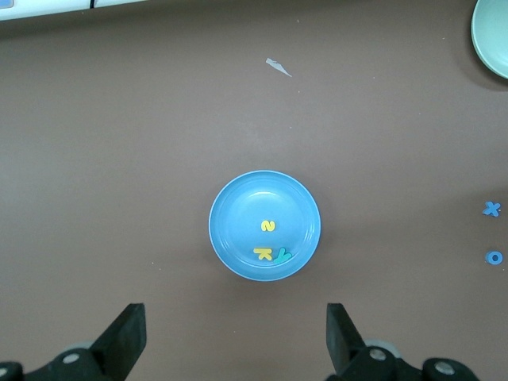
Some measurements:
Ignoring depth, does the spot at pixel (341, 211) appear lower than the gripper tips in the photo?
No.
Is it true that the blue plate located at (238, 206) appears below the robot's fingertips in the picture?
No.
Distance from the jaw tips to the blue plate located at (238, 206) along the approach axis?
39.8 centimeters.
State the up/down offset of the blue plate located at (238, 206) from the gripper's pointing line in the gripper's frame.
Up by 0.4 centimeters.
